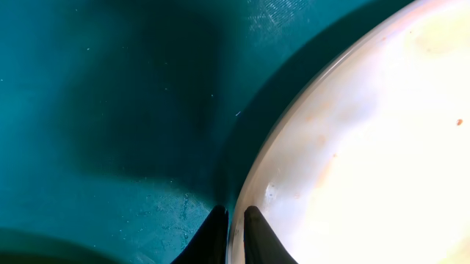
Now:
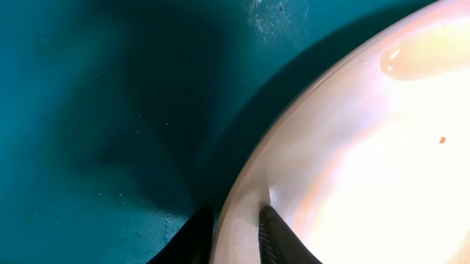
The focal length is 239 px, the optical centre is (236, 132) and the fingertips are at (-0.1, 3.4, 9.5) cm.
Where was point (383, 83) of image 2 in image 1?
[405, 58]
